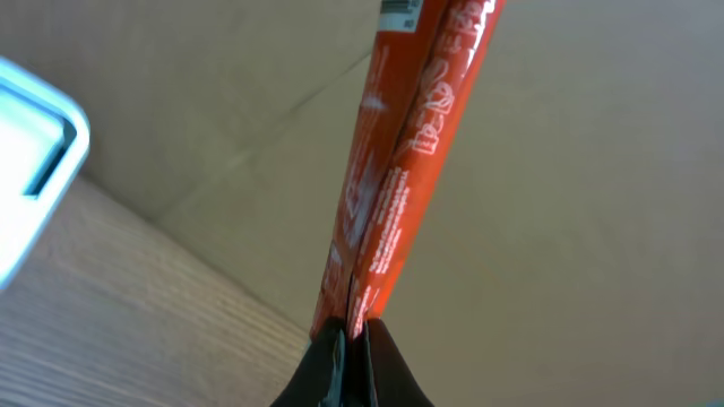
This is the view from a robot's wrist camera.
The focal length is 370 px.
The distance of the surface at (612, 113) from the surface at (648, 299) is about 23.1cm.
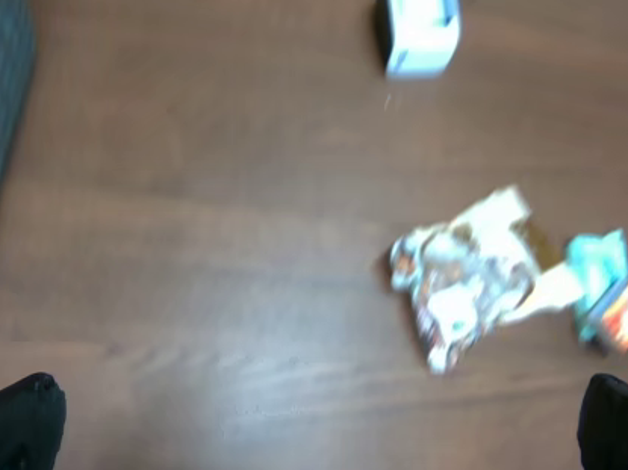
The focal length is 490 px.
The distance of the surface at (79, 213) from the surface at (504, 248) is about 48.0cm.
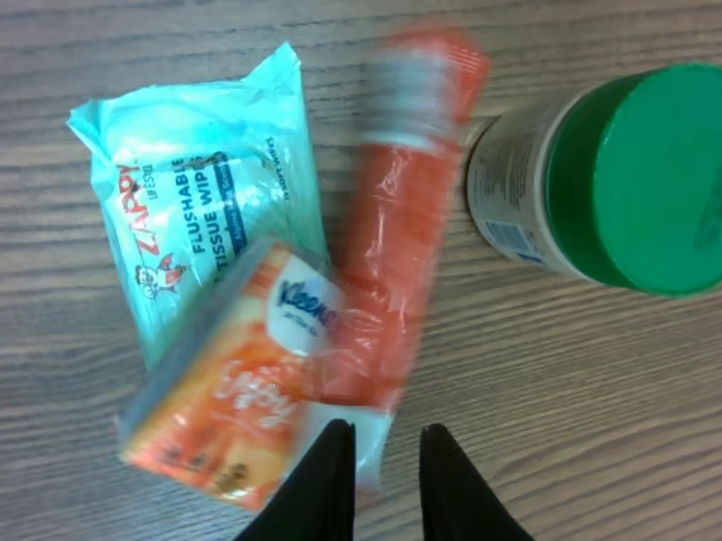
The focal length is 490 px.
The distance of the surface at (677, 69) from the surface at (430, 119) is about 7.5cm.
